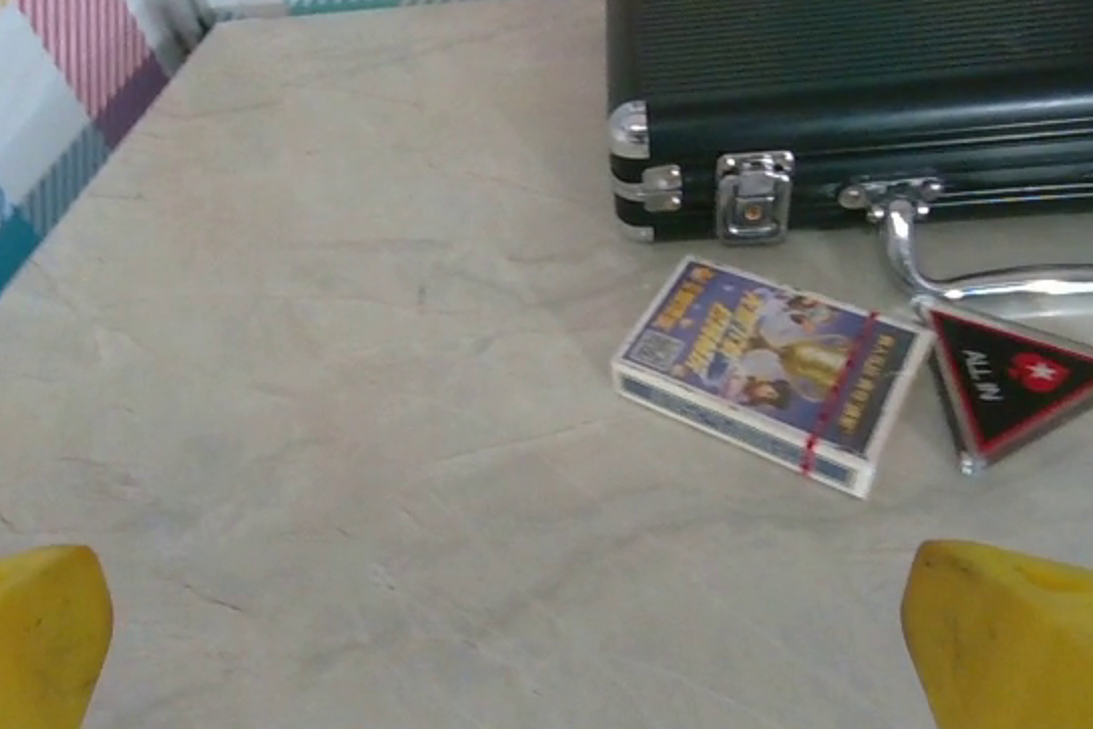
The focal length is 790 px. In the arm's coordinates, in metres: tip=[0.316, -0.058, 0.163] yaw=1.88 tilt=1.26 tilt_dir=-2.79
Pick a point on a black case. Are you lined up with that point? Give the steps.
Black case: at (892, 25)
Spot straight below the gripper: below the picture
Error right in the picture ≈ 0.143 m
Error up in the picture ≈ 0.242 m
Picture right, in the arm's axes = (cos(yaw), sin(yaw)) = (cos(1.88), sin(1.88)) = (-0.304, 0.953)
Picture up, in the arm's axes = (-sin(yaw), cos(yaw)) = (-0.953, -0.304)
Move = error right * picture right + error up * picture up = 0.143 * (-0.304, 0.953) + 0.242 * (-0.953, -0.304) = (-0.274, 0.063) m
Target = tip + move = (0.316, -0.058) + (-0.274, 0.063) = (0.042, 0.005) m
Distance to move = sqrt((-0.274)^2 + 0.063^2) = 0.281 m
Lined up (within 0.02 m)? 0.281 >= 0.02, so no
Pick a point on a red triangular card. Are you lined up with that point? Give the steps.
Red triangular card: at (1029, 383)
Spot straight below the gripper: below the picture
Error right in the picture ≈ 0.154 m
Error up in the picture ≈ 0.116 m
Picture right, in the arm's axes = (cos(yaw), sin(yaw)) = (cos(1.88), sin(1.88)) = (-0.304, 0.953)
Picture up, in the arm's axes = (-sin(yaw), cos(yaw)) = (-0.953, -0.304)
Move = error right * picture right + error up * picture up = 0.154 * (-0.304, 0.953) + 0.116 * (-0.953, -0.304) = (-0.157, 0.111) m
Target = tip + move = (0.316, -0.058) + (-0.157, 0.111) = (0.159, 0.053) m
Distance to move = sqrt((-0.157)^2 + 0.111^2) = 0.192 m
Lined up (within 0.02 m)? 0.192 >= 0.02, so no
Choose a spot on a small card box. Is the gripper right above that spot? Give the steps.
Small card box: at (767, 373)
Spot straight below the gripper: below the picture
Error right in the picture ≈ 0.072 m
Error up in the picture ≈ 0.124 m
Picture right, in the arm's axes = (cos(yaw), sin(yaw)) = (cos(1.88), sin(1.88)) = (-0.304, 0.953)
Picture up, in the arm's axes = (-sin(yaw), cos(yaw)) = (-0.953, -0.304)
Move = error right * picture right + error up * picture up = 0.072 * (-0.304, 0.953) + 0.124 * (-0.953, -0.304) = (-0.140, 0.031) m
Target = tip + move = (0.316, -0.058) + (-0.140, 0.031) = (0.176, -0.027) m
Distance to move = sqrt((-0.140)^2 + 0.031^2) = 0.143 m
Lined up (within 0.02 m)? 0.143 >= 0.02, so no
